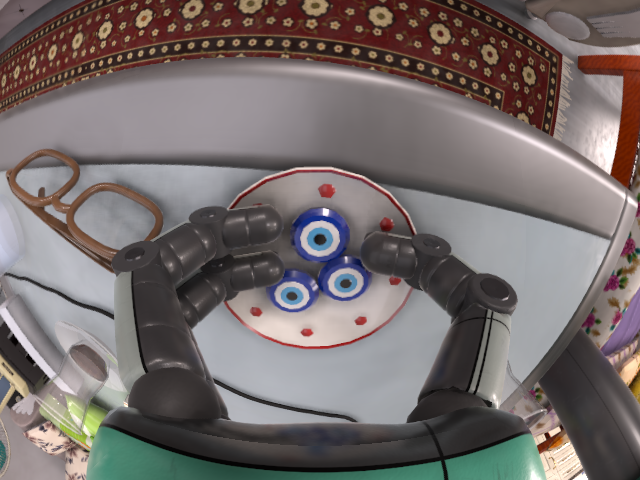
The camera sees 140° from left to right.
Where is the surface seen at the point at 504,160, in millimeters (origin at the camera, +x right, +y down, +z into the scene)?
(98, -42, 111)

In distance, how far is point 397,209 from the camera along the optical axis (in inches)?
4.34

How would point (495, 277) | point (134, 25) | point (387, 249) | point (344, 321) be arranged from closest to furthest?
1. point (495, 277)
2. point (387, 249)
3. point (344, 321)
4. point (134, 25)

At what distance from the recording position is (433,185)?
4.69 inches

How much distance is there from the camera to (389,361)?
0.176 metres

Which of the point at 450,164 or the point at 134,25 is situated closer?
the point at 450,164

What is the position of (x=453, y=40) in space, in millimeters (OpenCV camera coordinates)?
(335, -501, 463)

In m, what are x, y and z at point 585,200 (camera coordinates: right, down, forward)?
(0.193, -0.029, 0.119)

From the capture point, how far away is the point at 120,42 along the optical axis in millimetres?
428

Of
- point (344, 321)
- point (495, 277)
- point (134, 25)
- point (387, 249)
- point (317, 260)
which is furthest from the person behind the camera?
point (134, 25)

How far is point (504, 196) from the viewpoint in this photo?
4.73 inches

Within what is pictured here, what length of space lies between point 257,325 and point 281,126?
104mm

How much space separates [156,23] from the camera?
42.2 centimetres

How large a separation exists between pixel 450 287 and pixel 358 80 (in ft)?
0.302

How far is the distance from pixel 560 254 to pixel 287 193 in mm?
200

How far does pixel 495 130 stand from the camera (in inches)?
4.11

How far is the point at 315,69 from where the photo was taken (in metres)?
0.097

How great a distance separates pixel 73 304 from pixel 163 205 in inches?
6.41

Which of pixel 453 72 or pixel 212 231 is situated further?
pixel 453 72

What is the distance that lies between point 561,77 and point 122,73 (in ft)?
3.445

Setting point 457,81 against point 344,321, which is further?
point 457,81

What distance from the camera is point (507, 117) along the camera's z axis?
104 millimetres

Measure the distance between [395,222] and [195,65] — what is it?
12.0 cm
